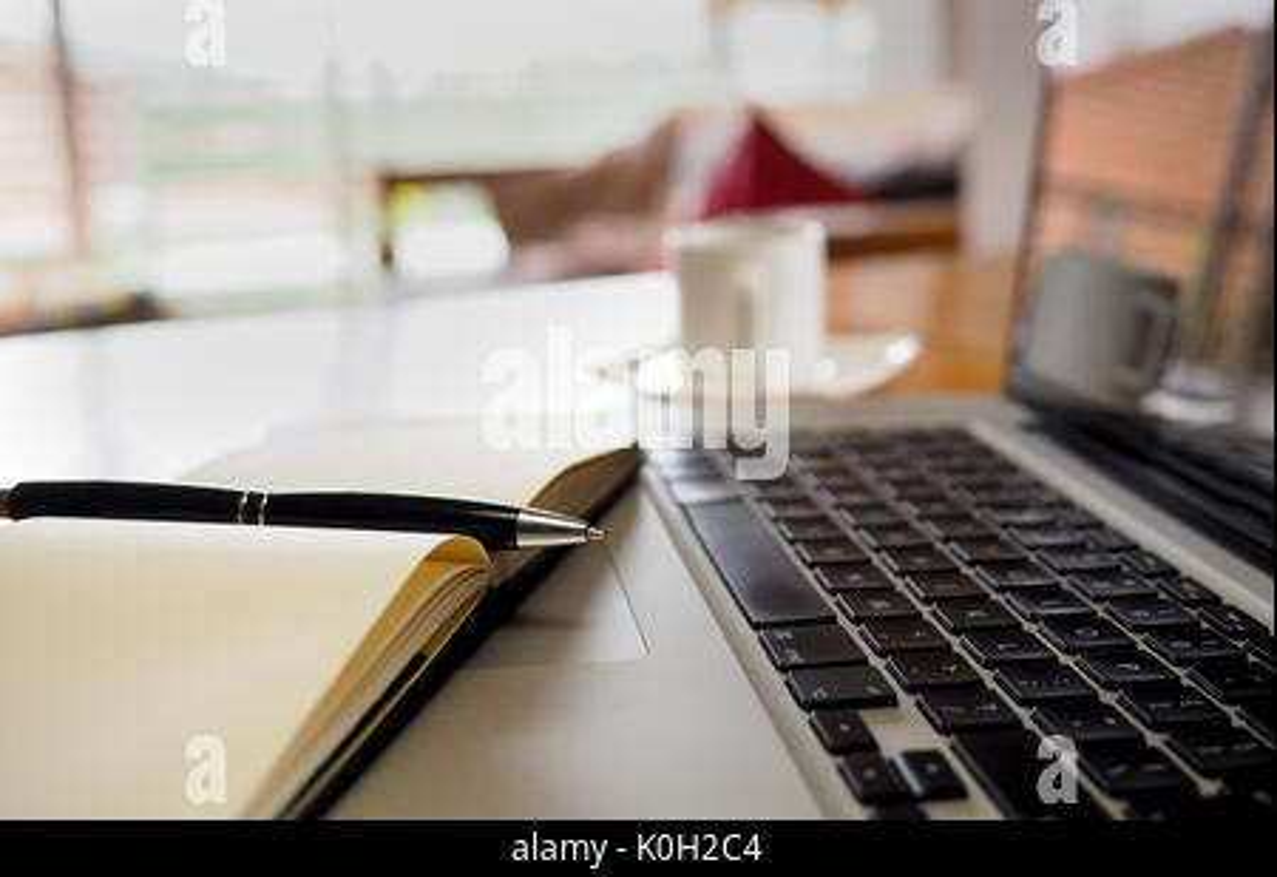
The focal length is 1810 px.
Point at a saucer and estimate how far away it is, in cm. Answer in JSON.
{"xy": [827, 381], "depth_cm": 74.6}
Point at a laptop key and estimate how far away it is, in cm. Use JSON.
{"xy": [756, 566], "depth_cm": 54.4}
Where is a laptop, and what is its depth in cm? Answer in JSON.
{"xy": [943, 546], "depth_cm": 55.5}
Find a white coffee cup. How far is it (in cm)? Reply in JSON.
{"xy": [753, 288], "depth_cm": 75.5}
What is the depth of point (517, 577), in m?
0.524
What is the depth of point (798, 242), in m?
0.761
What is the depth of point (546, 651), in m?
0.505
